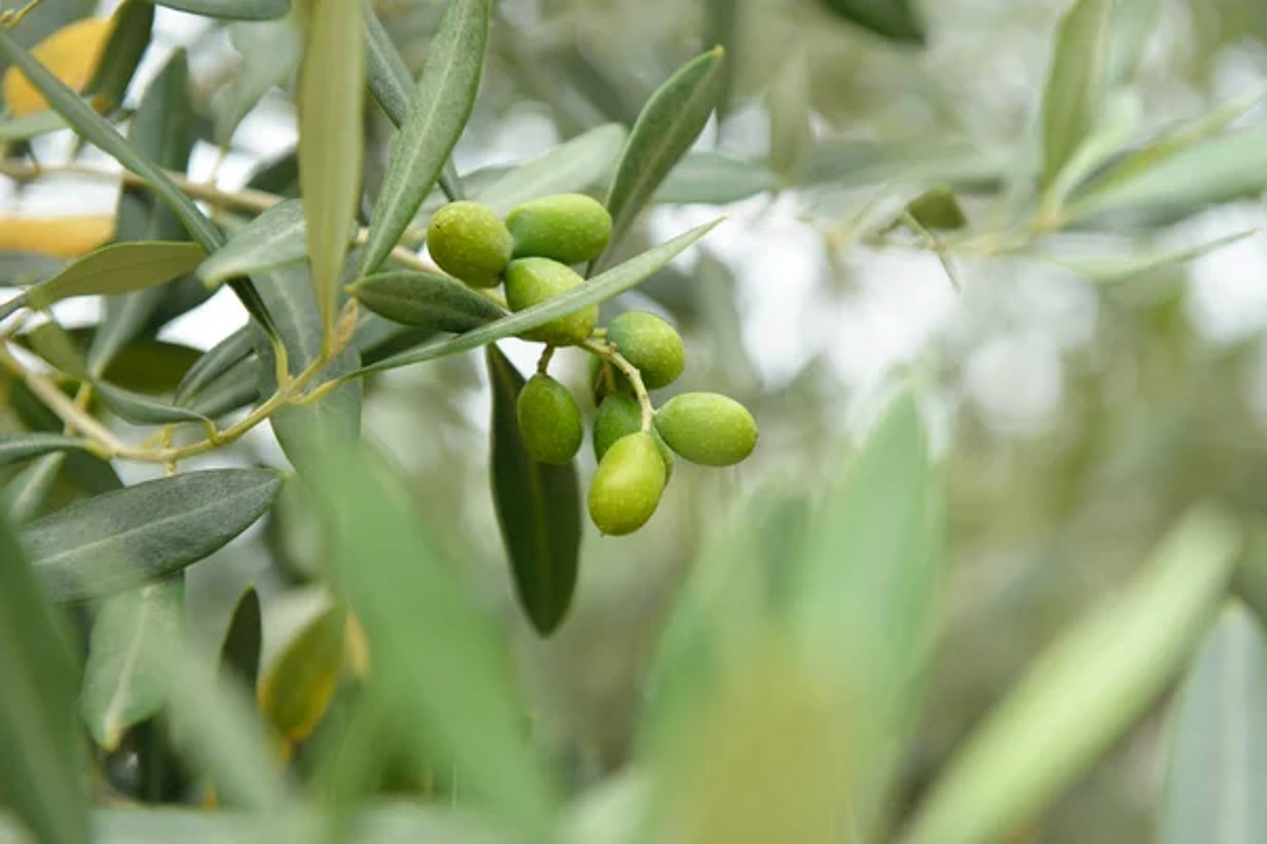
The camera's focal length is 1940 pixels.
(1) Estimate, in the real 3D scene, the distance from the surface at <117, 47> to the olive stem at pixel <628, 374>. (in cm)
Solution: ~15.8 centimeters.
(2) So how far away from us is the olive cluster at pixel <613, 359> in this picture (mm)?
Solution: ~346 millimeters.
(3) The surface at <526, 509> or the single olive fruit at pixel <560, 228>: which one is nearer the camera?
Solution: The single olive fruit at pixel <560, 228>.
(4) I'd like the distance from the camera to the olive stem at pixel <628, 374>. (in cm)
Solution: ~34.4 centimeters.
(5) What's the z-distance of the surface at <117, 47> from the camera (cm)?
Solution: ~42.6 centimeters.
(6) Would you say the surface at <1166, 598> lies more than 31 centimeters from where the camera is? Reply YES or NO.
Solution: NO.
